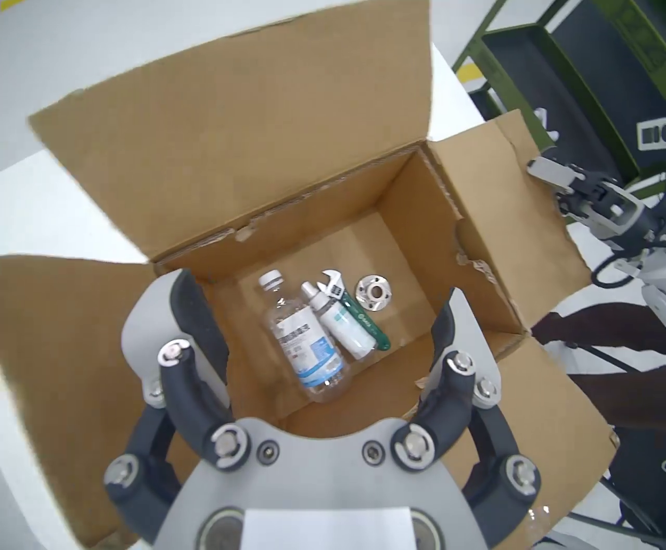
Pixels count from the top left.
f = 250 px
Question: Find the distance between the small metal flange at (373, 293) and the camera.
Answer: Depth: 389 millimeters.

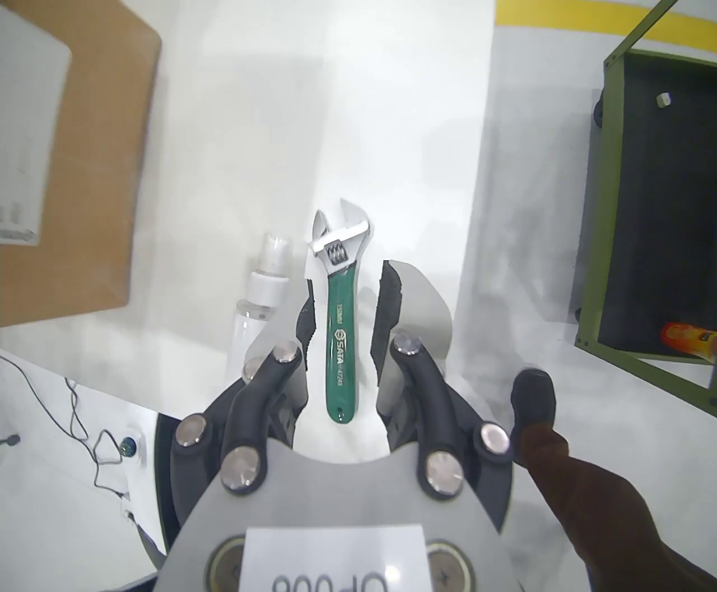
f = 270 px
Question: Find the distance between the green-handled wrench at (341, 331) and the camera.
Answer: Depth: 184 millimeters.

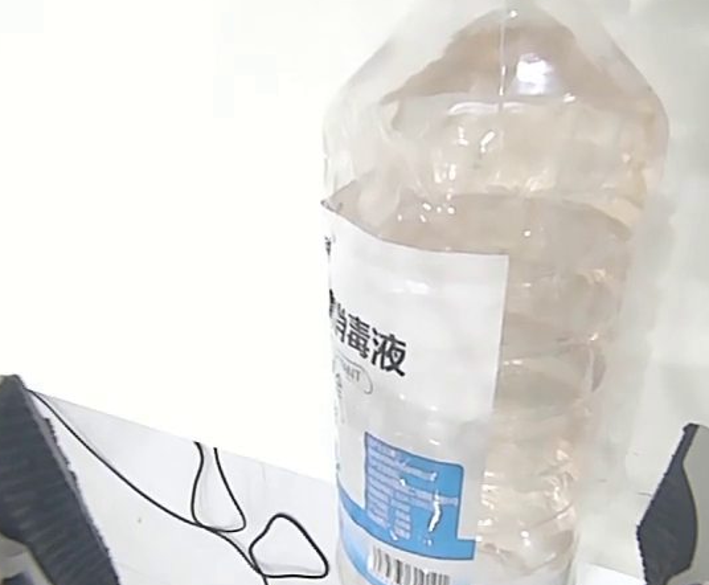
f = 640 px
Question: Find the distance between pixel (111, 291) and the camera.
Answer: Depth: 241 millimeters.

